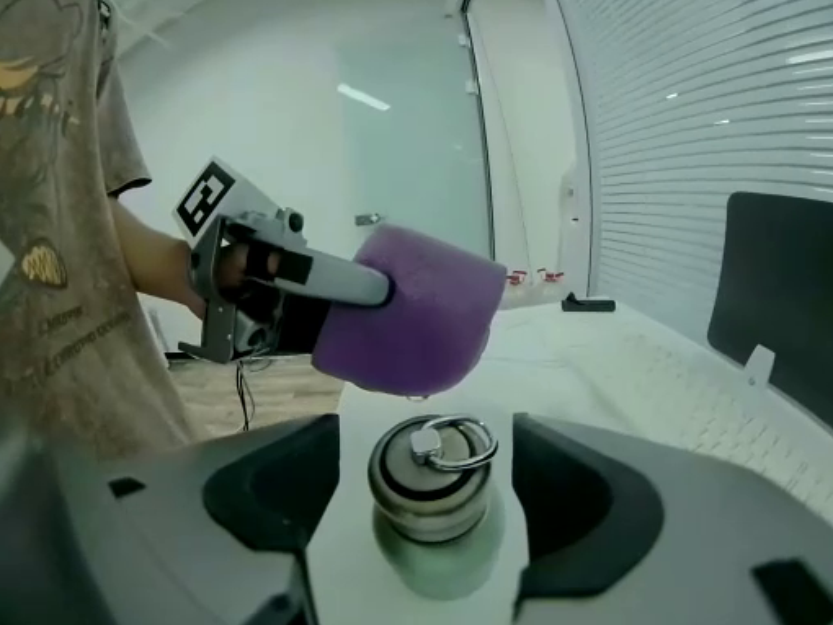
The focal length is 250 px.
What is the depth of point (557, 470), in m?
0.054
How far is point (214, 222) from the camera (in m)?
0.137
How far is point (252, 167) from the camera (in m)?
1.465
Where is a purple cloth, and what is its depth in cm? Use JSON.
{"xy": [415, 345], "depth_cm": 15.9}
